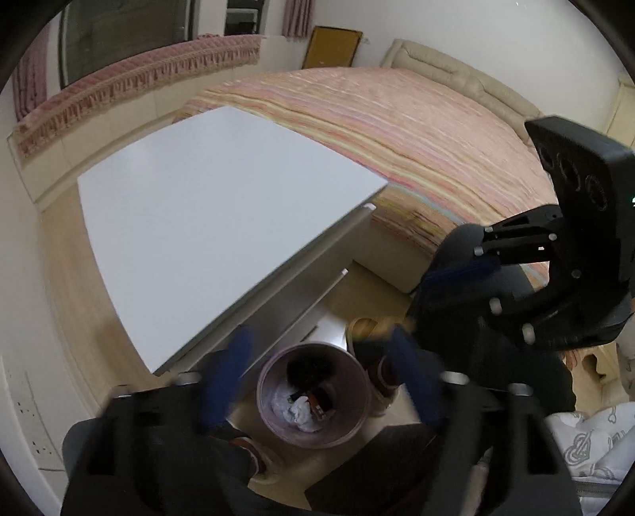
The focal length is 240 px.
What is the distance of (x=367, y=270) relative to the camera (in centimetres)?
80.7

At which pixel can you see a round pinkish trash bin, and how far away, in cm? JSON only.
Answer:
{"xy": [314, 393], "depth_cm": 56.0}

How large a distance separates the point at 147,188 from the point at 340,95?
81.8cm

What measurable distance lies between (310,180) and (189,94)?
5.565 ft

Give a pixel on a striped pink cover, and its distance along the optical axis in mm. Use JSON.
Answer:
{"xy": [417, 131], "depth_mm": 666}

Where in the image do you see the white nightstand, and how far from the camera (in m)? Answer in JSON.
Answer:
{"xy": [214, 242], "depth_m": 0.213}

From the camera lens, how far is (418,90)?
1.20m

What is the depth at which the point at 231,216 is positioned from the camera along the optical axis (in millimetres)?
234

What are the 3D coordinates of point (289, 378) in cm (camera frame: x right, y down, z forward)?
(-7.3, 25.4, 52.7)

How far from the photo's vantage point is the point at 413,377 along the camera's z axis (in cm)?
8.2

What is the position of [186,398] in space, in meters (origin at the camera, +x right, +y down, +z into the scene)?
(-0.045, 0.043, 0.064)

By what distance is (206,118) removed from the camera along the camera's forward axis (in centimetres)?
36.5

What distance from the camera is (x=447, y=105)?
113.1cm

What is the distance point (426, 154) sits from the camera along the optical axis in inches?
22.56

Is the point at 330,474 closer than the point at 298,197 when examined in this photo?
No

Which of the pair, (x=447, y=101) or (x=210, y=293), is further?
(x=447, y=101)

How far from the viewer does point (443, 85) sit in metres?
1.50

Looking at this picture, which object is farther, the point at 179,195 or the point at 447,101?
the point at 447,101

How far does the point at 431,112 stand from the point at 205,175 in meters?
1.10

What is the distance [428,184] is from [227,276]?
493mm
